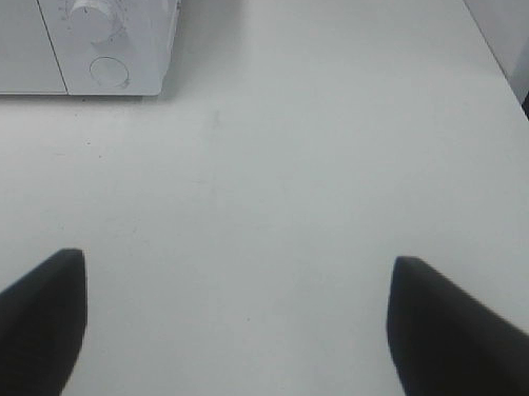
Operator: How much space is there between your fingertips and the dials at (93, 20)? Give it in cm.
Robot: It's 36.8 centimetres.
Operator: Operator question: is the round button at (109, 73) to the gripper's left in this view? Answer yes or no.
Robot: Yes.
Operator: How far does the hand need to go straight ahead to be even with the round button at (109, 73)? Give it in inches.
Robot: 15.4 inches or so.
